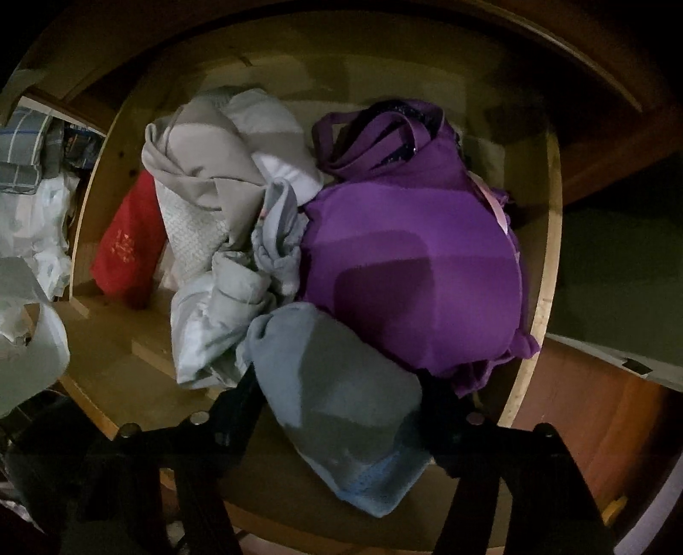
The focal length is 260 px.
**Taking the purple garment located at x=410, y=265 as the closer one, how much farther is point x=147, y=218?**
Approximately 0.067 m.

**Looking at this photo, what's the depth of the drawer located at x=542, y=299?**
0.099 m, roughly.

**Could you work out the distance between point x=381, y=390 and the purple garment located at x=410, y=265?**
About 0.051 m, straight-line.

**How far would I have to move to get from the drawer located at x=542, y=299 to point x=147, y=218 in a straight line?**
They're about 0.276 m apart.

